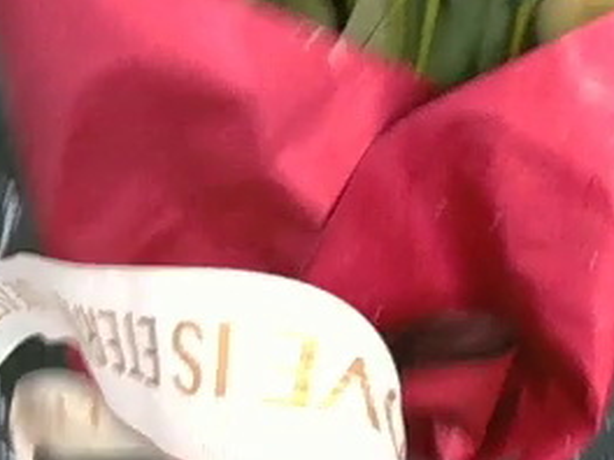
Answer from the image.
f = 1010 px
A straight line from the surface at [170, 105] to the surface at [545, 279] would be 10.3 cm long.
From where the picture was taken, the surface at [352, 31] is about 26.7 cm away.
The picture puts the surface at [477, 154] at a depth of 25.6 cm.
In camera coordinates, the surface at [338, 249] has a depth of 26.3 cm.
